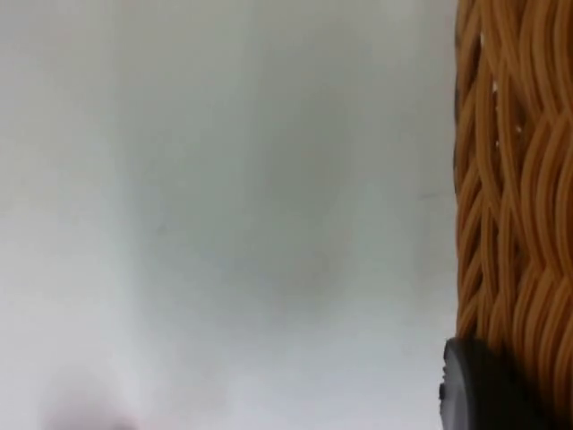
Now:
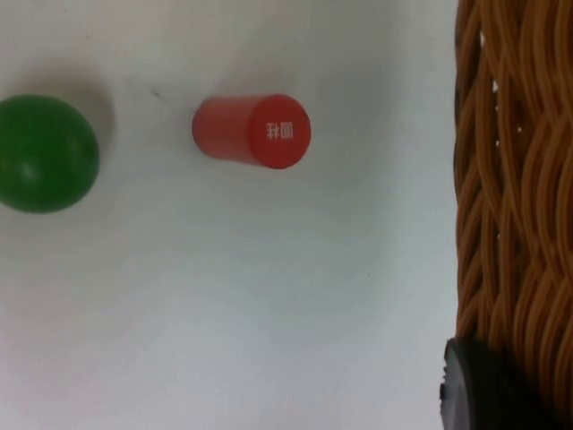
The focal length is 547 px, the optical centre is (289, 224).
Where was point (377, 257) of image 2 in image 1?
out of view
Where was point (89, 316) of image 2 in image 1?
out of view
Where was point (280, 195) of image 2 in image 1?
out of view
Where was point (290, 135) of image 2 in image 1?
out of view
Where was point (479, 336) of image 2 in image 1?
on the gripper
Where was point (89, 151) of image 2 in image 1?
out of view
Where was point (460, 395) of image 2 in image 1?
on the gripper
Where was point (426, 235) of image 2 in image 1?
out of view
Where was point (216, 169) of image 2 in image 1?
out of view
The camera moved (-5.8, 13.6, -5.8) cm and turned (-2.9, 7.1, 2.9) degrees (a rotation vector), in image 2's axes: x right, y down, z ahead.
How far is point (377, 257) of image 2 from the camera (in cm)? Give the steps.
In image 1: out of view, so can't triangulate
Depth ~ 33.0 cm
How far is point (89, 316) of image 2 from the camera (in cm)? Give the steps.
In image 1: out of view, so can't triangulate
Depth ~ 25.1 cm
